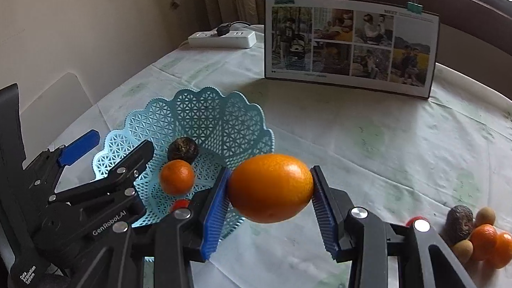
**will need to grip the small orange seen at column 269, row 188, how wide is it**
4.3 centimetres

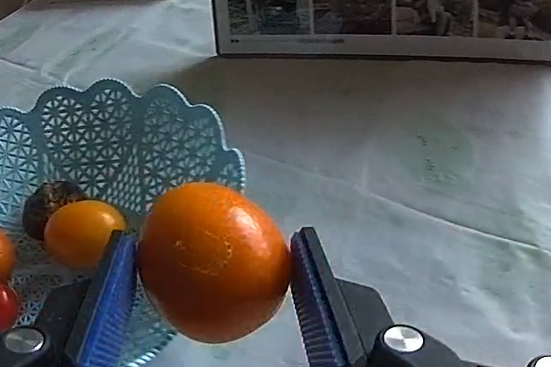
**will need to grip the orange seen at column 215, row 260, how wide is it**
3.9 centimetres

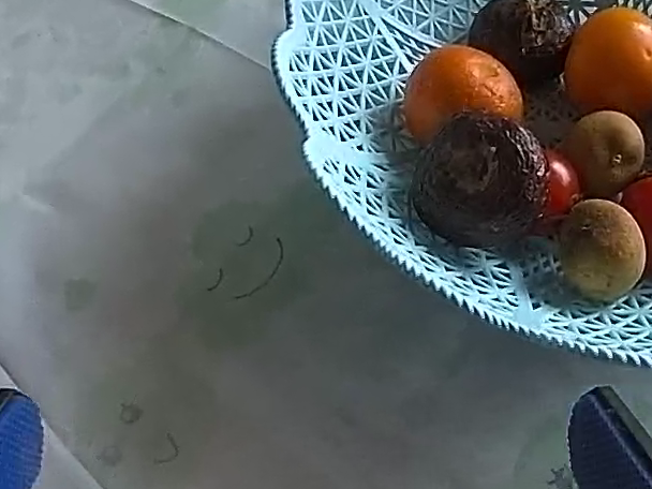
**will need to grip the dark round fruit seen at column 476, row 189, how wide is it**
3.7 centimetres

